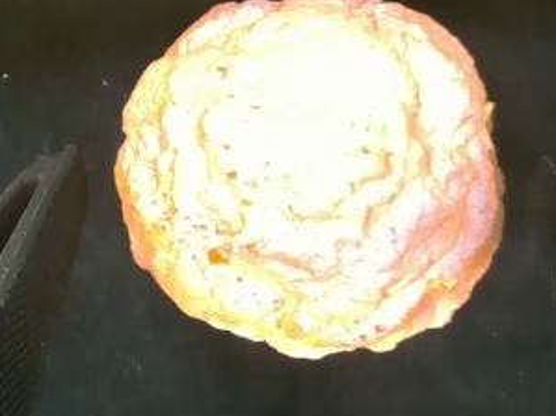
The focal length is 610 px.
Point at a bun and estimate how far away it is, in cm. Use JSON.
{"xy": [307, 168], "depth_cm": 9.2}
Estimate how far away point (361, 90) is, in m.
0.092
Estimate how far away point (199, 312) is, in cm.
10.7
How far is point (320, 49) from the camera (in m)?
0.094
